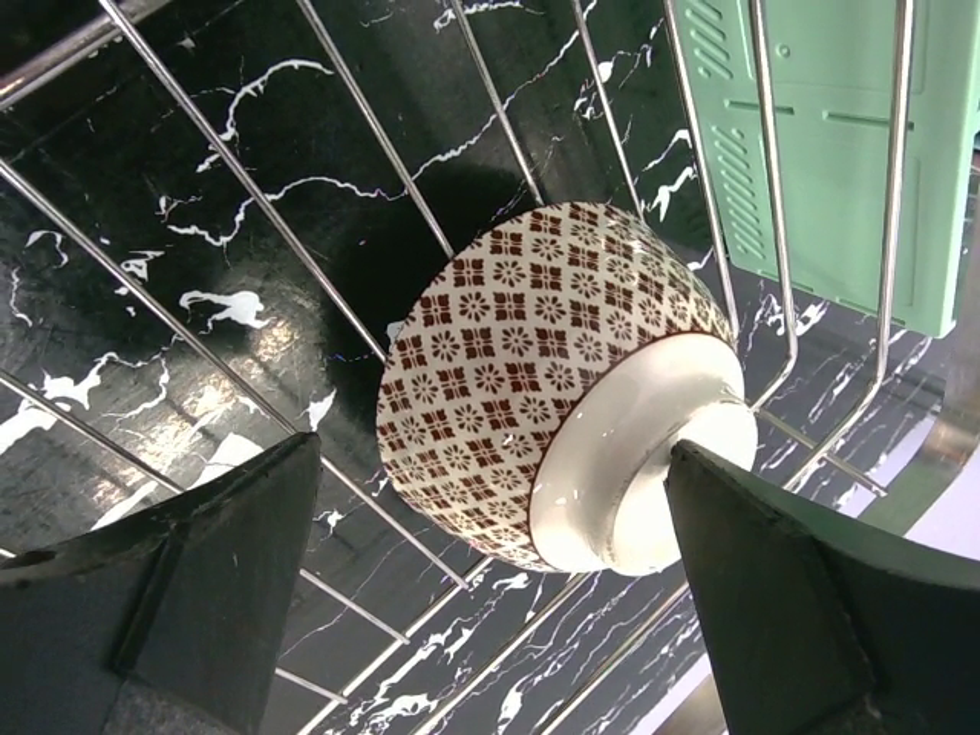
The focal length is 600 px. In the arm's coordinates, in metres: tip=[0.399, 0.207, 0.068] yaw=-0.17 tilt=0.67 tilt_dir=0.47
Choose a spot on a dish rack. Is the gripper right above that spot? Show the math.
Dish rack: pixel (72, 54)
Going straight down, the gripper lands at: (488, 452)
Offset right in the picture: about -0.063 m
Offset up in the picture: about 0.089 m
Picture right, in the arm's axes = (cos(yaw), sin(yaw)) = (cos(-0.17), sin(-0.17)) = (0.986, -0.169)
Picture up, in the arm's axes = (-sin(yaw), cos(yaw)) = (0.169, 0.986)
Move = offset right * picture right + offset up * picture up = -0.063 * (0.986, -0.169) + 0.089 * (0.169, 0.986) = (-0.047, 0.098) m
Target = tip + move = (0.399, 0.207) + (-0.047, 0.098) = (0.352, 0.305) m
Distance to move = sqrt((-0.047)^2 + 0.098^2) = 0.109 m
Lined up (within 0.02 m)? 0.109 >= 0.02, so no
